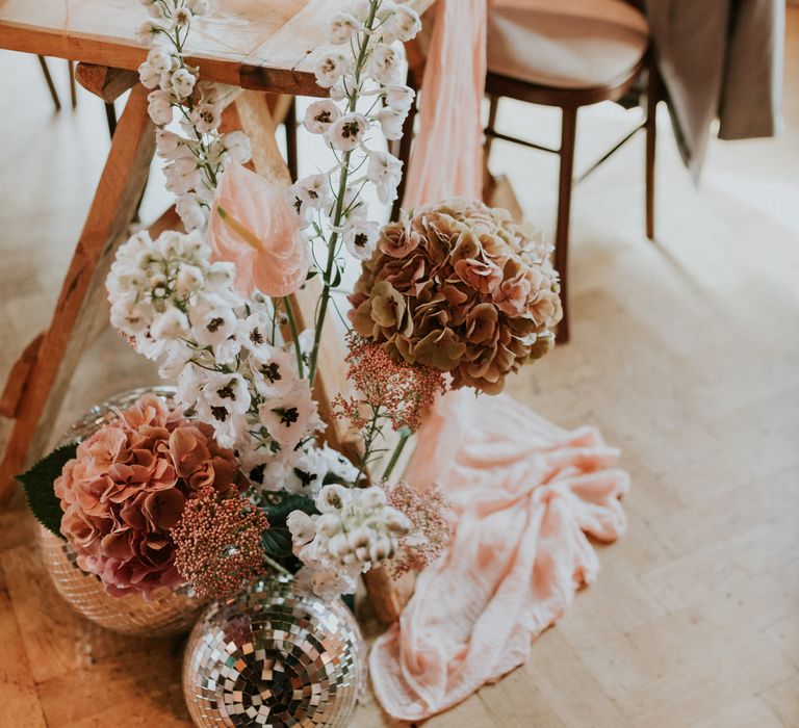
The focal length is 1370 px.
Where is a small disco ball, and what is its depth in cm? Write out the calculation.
Pixel: (275, 659)
Opposite edges: (183, 668), (364, 653)
Apparent size = sqrt((364 - 183)^2 + (668 - 653)^2) = 182 px
Real size ≈ 19.0 cm
Distance from the camera = focal length * real size / apparent size = 1370 * 19.0 / 182 = 143.0 cm
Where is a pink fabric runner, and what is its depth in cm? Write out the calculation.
Pixel: (495, 547)
Opposite edges: (417, 719), (551, 425)
Apparent size = sqrt((551 - 417)^2 + (719 - 425)^2) = 323 px
Real size ≈ 41.7 cm
Distance from the camera = focal length * real size / apparent size = 1370 * 41.7 / 323 = 176.9 cm
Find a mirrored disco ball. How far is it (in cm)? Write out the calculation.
Pixel: (88, 585)
Opposite edges: (93, 408), (128, 632)
Apparent size = sqrt((128 - 93)^2 + (632 - 408)^2) = 227 px
Real size ≈ 25.7 cm
Distance from the camera = focal length * real size / apparent size = 1370 * 25.7 / 227 = 155.1 cm
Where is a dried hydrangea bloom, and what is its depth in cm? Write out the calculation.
Pixel: (460, 293)
Opposite edges: (362, 273), (562, 314)
Apparent size = sqrt((562 - 362)^2 + (314 - 273)^2) = 204 px
Real size ≈ 19.1 cm
Distance from the camera = focal length * real size / apparent size = 1370 * 19.1 / 204 = 128.3 cm
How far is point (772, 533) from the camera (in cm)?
184.2
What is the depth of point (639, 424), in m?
1.996
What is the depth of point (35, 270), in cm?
217.1
